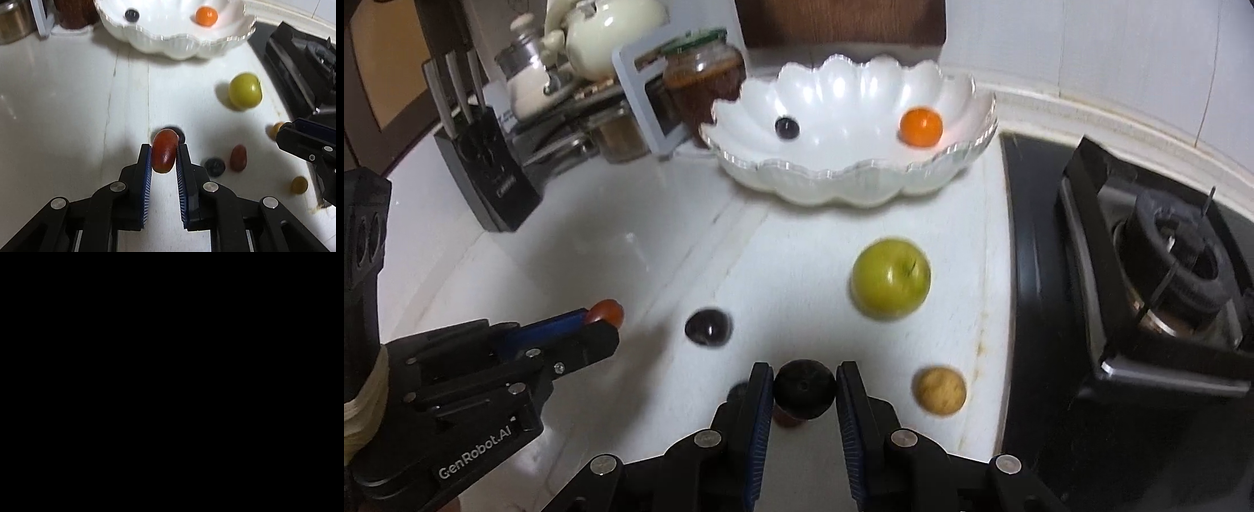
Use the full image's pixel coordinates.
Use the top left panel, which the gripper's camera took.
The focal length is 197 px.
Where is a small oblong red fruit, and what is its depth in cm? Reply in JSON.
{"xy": [164, 150], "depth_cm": 11.5}
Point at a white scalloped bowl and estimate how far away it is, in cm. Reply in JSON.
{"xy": [166, 43], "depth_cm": 23.7}
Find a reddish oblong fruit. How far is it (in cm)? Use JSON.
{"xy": [238, 157], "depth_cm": 19.2}
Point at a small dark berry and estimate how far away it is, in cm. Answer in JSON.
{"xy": [131, 14], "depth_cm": 33.6}
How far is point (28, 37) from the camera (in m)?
0.324
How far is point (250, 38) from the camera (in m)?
0.380
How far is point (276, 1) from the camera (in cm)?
45.5
